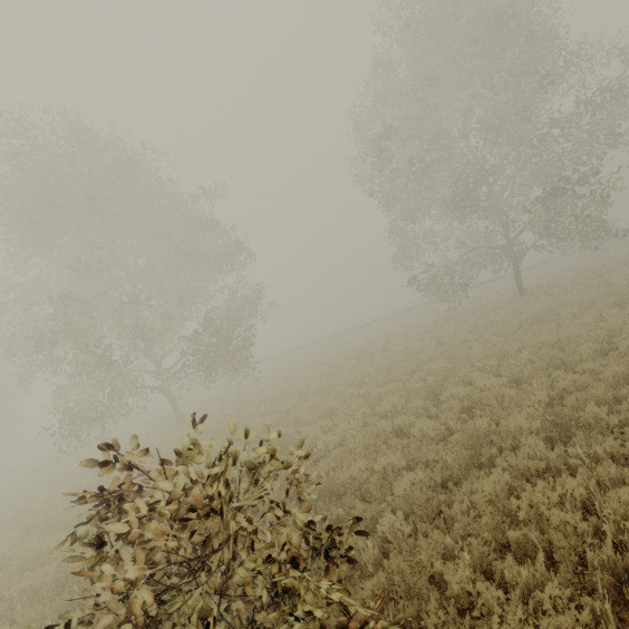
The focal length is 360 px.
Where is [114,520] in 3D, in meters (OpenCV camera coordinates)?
(-1.32, 1.37, 2.44)

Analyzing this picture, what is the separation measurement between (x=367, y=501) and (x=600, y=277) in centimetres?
1741

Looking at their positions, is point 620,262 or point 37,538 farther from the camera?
point 620,262

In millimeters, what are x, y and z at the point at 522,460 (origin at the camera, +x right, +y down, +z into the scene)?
(3294, 2304, 5480)

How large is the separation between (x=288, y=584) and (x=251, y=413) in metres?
14.7

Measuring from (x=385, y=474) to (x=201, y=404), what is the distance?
19.7 metres

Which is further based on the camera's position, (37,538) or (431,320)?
(431,320)

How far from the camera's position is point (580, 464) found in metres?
5.32

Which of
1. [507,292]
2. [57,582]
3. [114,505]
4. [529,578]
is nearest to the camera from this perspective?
[114,505]

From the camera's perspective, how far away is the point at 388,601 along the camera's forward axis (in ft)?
13.9

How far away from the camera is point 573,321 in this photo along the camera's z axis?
12129 millimetres

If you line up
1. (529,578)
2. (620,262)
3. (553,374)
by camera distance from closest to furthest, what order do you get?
(529,578), (553,374), (620,262)

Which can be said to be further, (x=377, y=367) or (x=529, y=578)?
(x=377, y=367)

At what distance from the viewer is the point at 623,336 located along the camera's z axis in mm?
8919

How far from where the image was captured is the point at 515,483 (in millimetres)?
5469

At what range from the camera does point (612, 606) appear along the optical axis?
346 centimetres

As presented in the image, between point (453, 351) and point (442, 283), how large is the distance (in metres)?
9.36

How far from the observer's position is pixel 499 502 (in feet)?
17.4

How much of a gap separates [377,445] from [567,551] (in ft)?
15.3

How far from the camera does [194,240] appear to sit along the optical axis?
2113cm

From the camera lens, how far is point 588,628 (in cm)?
332
